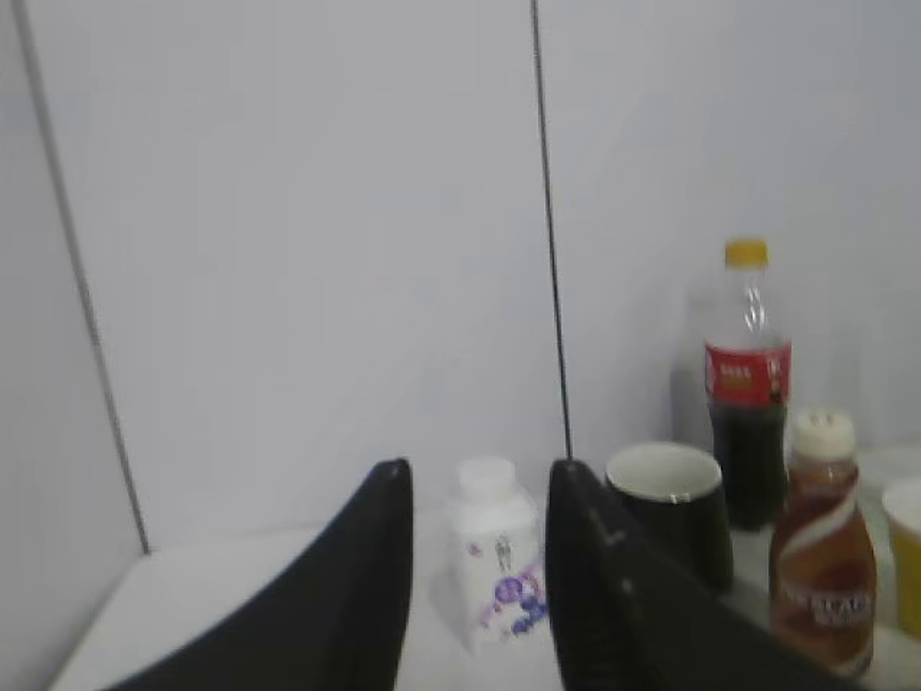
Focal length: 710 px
Operator: left or right of the gripper, the yellow paper cup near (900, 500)?
Robot: Right
Operator: would 600 millimetres of forward travel leave the gripper short of the yellow paper cup
Robot: No
